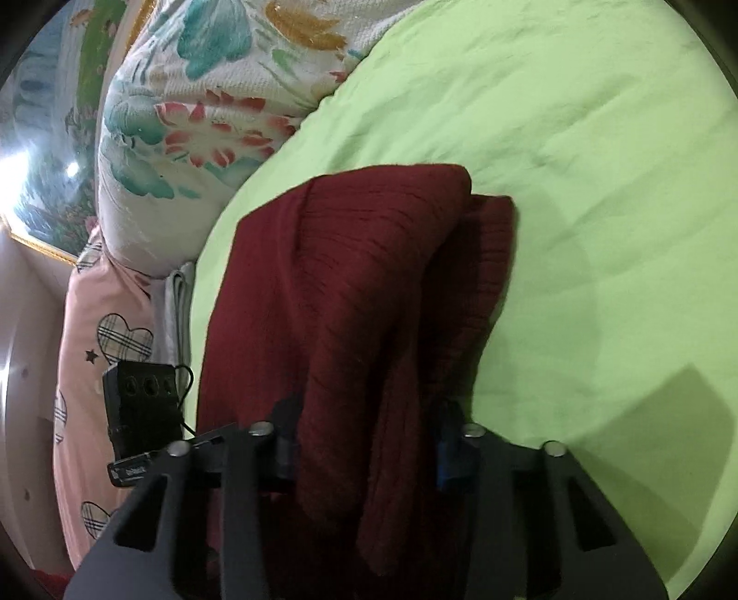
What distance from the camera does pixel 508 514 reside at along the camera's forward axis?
0.044 m

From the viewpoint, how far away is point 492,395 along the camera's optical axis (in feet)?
0.297

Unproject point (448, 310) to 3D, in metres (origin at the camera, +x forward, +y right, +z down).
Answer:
(0.105, 0.032, 0.004)

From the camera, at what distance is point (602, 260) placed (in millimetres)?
69

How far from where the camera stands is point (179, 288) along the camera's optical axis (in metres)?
0.625

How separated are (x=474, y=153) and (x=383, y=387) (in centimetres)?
11.9

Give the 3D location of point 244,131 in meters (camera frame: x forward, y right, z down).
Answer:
(0.372, -0.193, -0.275)

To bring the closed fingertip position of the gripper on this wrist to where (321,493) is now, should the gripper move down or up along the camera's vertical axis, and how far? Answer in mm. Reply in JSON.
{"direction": "down", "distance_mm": 21}

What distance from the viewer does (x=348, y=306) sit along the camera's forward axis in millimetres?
87

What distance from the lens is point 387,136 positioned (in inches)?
7.17

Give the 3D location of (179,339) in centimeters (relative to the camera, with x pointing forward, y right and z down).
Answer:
(60.3, -46.4, 9.7)

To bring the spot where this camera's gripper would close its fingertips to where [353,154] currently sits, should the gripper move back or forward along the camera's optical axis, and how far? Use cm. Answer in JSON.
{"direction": "forward", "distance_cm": 8.7}

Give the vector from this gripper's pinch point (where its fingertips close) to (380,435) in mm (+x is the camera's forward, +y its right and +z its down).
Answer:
(-45, 5, 7)

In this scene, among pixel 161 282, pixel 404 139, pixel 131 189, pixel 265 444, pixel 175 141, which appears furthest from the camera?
pixel 161 282

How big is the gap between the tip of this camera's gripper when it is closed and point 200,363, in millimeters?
473

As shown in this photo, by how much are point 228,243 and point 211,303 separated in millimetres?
115

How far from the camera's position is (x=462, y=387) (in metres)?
0.101

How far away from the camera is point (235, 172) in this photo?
444mm

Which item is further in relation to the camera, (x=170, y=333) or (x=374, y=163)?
(x=170, y=333)

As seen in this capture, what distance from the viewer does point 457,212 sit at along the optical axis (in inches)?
3.94

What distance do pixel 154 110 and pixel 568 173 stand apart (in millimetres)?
537

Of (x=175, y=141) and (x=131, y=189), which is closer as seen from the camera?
(x=175, y=141)

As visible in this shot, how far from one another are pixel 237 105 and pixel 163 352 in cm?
67.5

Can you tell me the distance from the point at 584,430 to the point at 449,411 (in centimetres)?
4.8

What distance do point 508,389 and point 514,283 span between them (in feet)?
0.128

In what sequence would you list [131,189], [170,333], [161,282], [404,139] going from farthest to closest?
[161,282]
[170,333]
[131,189]
[404,139]

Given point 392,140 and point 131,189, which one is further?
point 131,189
